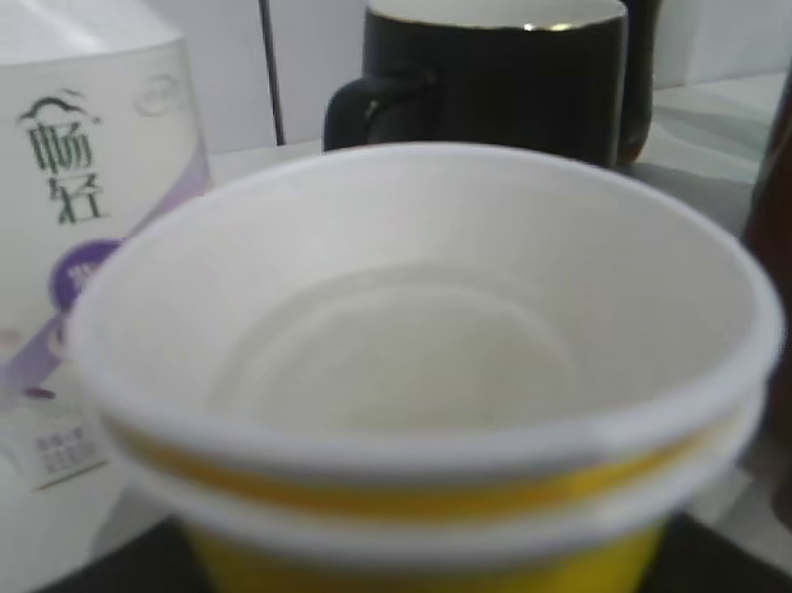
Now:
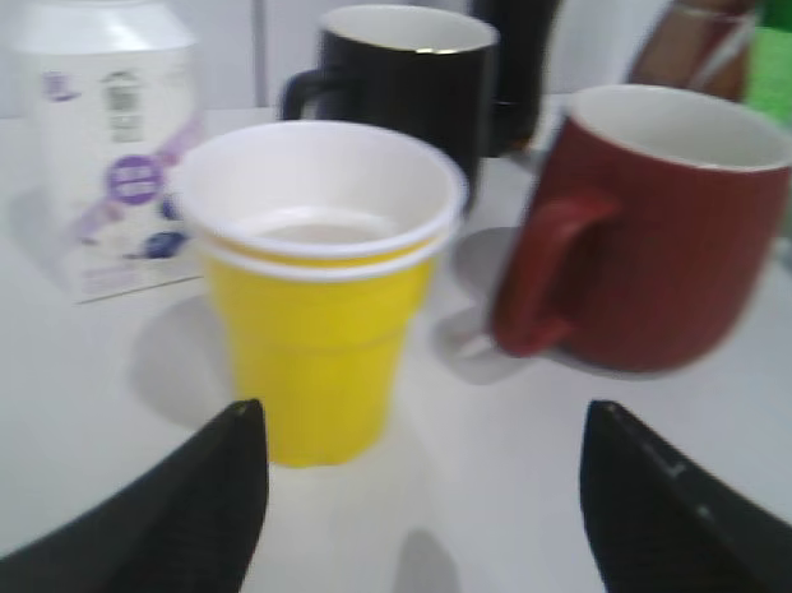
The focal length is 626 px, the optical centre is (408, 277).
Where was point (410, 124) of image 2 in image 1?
[520, 140]
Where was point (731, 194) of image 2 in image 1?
out of view
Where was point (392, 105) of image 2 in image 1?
[492, 115]
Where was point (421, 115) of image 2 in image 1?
[536, 125]
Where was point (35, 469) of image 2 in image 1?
out of view
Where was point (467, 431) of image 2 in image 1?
out of view
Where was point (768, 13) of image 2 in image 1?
out of view
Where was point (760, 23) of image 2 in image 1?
out of view
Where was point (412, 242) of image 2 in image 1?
moved
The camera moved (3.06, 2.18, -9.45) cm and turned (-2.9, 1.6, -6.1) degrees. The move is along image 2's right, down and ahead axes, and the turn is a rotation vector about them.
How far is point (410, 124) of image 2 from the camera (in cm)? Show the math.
In image 1: (520, 140)
Lens distortion: small
Without the rotation = (520, 140) rotated by (2.9, -1.6, 6.1) degrees = (519, 119)
Parallax in x = 519 - 410 = 109 px
Pixels from centre = 519 - 408 = 111 px
Depth = (focal length * move right - pixels from centre * move ahead) / parallax = (626 * 3.06 - 111 * (-9.45)) / 109 = (1915.56 - (-1048.95)) / 109 = 2964.51 / 109 = 27.2 cm
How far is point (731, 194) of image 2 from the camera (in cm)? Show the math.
In image 1: out of view, so can't triangulate
Estimated depth: about 18.9 cm
